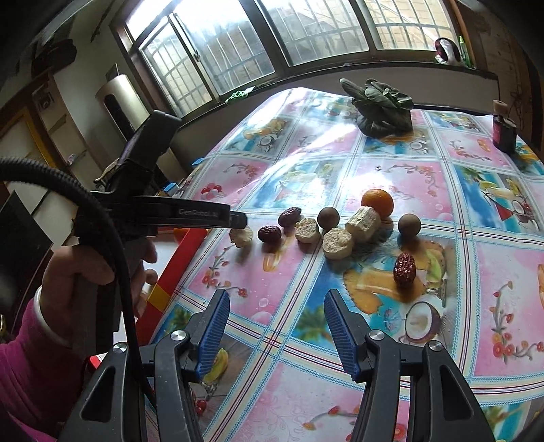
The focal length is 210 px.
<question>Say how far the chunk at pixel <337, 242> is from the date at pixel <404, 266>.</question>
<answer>6.4 centimeters</answer>
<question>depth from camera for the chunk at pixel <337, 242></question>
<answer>18.2 centimeters</answer>
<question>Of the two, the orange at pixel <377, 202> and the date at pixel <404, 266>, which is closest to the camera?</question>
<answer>the date</answer>
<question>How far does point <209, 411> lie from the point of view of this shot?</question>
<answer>12.6 centimeters</answer>
